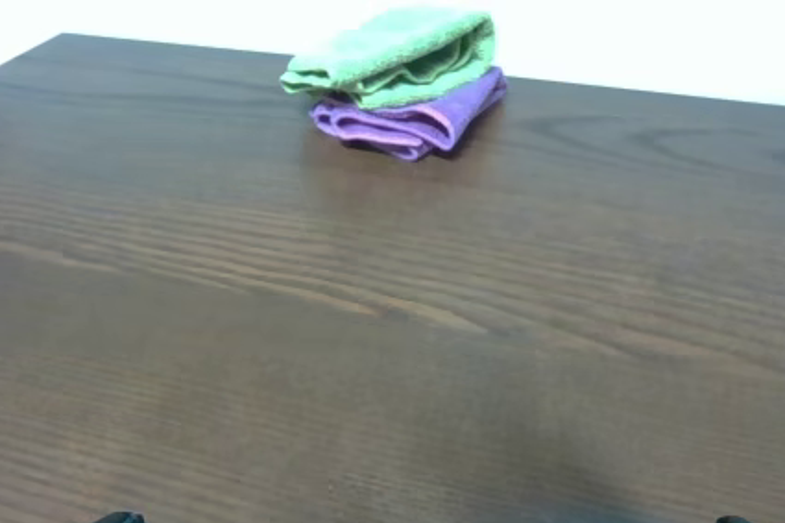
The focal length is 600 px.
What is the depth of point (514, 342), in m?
0.320
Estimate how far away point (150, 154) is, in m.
0.461
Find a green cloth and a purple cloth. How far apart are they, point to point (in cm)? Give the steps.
Green cloth: pixel (420, 52), depth ≈ 43.9 cm
Purple cloth: pixel (407, 130), depth ≈ 43.9 cm
Difference in the image plane ≈ 5.8 cm
Depth difference = 43.9 - 43.9 = 0.0 cm
Distance = √(difference in the image plane² + depth difference²) = √(5.8² + 0.0²) = 5.8 cm
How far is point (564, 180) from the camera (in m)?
0.437
